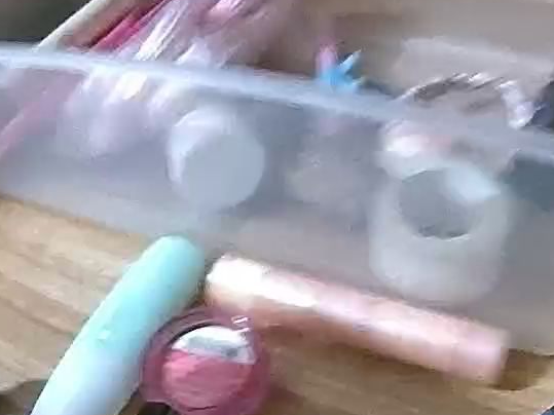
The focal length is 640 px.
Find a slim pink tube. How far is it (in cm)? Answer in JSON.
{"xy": [280, 301], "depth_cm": 16.9}
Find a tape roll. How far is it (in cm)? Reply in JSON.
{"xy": [440, 222], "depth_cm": 14.1}
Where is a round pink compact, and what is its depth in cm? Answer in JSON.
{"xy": [206, 366], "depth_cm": 15.9}
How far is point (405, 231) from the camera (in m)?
0.148
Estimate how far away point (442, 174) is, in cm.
13.0
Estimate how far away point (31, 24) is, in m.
0.246
